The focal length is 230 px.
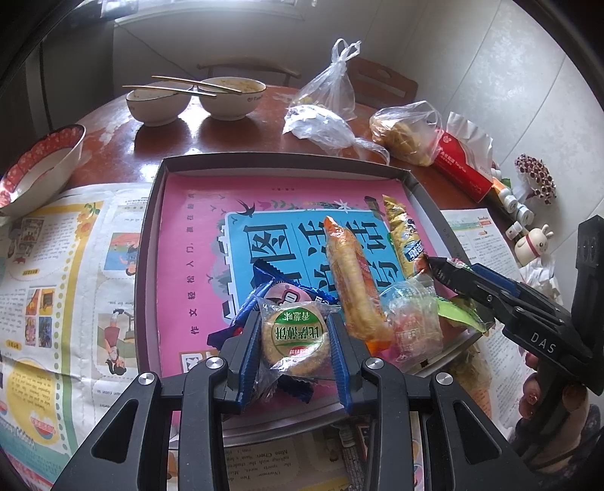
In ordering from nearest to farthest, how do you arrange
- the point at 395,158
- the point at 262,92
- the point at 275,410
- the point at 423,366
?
the point at 275,410
the point at 423,366
the point at 262,92
the point at 395,158

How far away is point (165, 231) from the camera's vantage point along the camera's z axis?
16.6 cm

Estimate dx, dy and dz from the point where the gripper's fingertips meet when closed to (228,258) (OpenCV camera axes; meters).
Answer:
(-0.053, -0.035, 0.045)

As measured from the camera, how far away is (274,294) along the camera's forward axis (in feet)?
0.46

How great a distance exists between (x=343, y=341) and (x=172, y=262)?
0.13 meters

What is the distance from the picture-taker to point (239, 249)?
0.18 metres

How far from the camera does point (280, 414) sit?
11.6cm

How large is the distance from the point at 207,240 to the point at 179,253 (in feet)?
0.08

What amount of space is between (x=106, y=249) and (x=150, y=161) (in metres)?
0.14

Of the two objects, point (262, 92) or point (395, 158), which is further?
point (395, 158)

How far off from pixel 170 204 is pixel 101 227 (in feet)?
0.26

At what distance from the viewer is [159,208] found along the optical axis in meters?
0.17

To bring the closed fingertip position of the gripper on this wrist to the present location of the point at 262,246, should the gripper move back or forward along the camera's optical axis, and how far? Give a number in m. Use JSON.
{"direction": "forward", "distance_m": 0.059}

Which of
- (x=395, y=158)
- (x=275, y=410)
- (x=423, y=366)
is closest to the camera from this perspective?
(x=275, y=410)

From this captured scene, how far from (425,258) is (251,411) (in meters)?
0.19

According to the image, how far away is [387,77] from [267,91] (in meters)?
0.83

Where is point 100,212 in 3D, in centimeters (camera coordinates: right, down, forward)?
(-20.2, -4.8, 17.2)

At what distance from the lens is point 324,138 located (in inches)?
11.89

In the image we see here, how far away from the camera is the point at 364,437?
11.6 cm

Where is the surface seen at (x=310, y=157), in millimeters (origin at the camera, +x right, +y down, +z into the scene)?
(14, -108, 234)

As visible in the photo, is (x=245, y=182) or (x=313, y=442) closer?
(x=313, y=442)

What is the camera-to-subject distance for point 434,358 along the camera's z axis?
0.15 meters

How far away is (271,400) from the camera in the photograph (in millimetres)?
120

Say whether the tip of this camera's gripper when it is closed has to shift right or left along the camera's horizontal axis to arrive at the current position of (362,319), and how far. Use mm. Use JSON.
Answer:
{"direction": "right", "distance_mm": 40}

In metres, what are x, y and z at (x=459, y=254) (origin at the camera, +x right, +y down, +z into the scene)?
(0.188, -0.005, 0.222)

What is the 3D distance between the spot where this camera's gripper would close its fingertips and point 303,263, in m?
0.07

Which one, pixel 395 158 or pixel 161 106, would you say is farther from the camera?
pixel 395 158
